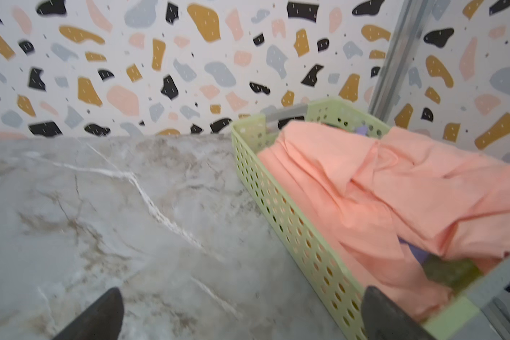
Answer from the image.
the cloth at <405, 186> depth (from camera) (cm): 27.4
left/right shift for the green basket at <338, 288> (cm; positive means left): -8.3
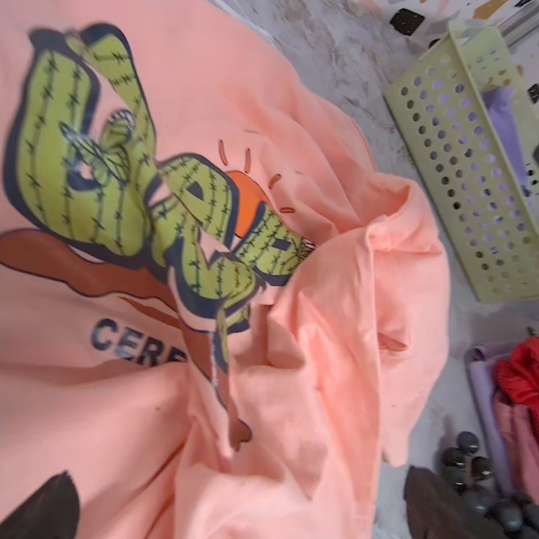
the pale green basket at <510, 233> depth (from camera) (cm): 38.4
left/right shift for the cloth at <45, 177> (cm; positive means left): 8.5
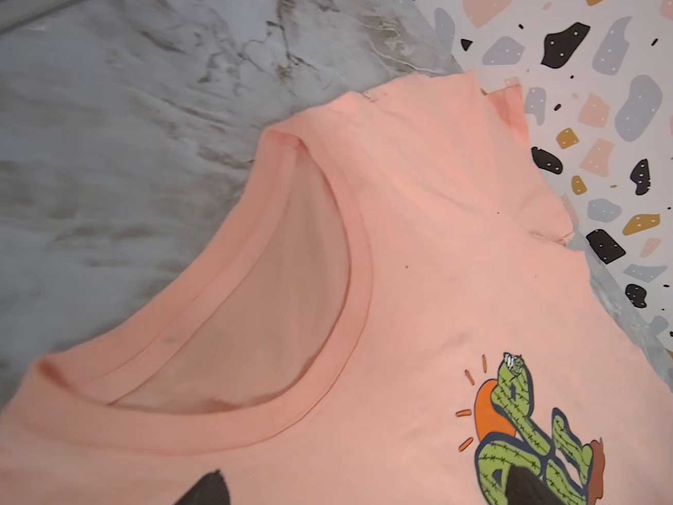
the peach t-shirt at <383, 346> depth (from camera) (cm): 23.4
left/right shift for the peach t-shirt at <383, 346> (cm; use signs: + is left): -1.3
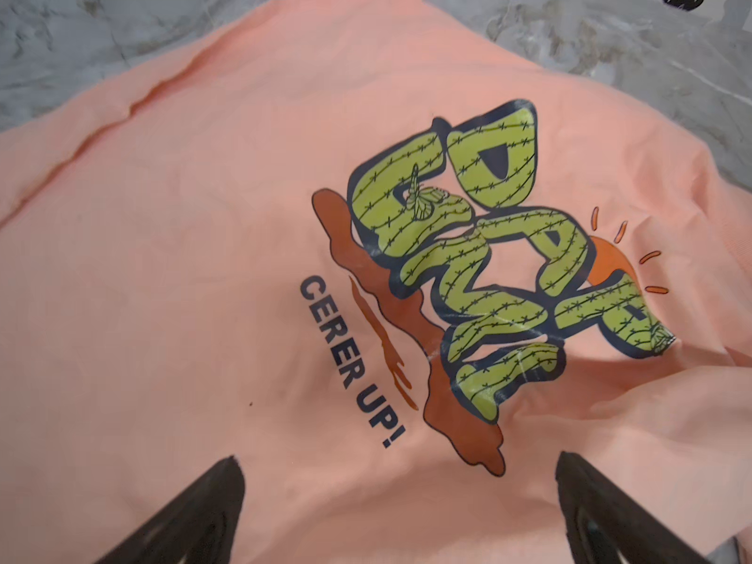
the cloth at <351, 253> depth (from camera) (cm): 20.1
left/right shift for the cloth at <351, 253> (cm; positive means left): 2.9
